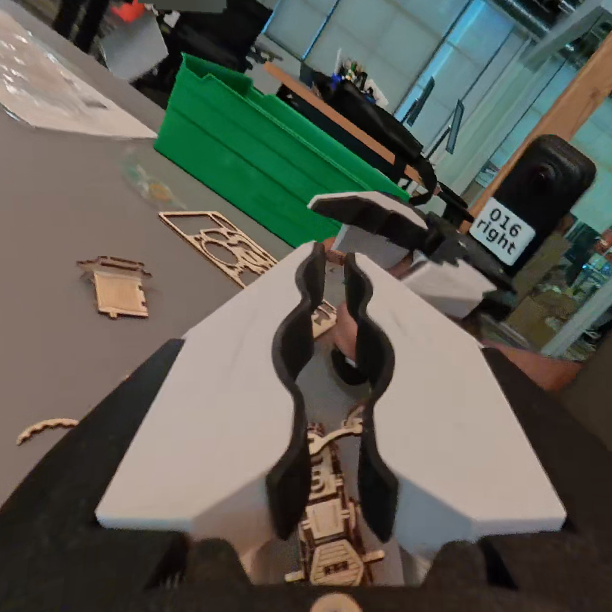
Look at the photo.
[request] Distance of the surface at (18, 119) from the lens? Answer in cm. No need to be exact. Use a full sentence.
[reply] Relative to the camera, the surface at (18, 119) sits at a depth of 41 cm.
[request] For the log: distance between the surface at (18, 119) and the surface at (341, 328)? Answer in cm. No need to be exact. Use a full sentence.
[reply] The Euclidean distance from the surface at (18, 119) to the surface at (341, 328) measures 31 cm.
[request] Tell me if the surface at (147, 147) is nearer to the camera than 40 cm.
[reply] no
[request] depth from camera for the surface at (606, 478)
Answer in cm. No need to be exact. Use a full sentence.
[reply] Seen from the camera, the surface at (606, 478) lies at a depth of 7 cm.
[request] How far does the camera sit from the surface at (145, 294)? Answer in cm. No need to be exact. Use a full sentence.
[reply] In this image, the depth of the surface at (145, 294) is roughly 31 cm.
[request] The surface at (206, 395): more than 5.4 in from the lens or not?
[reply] no
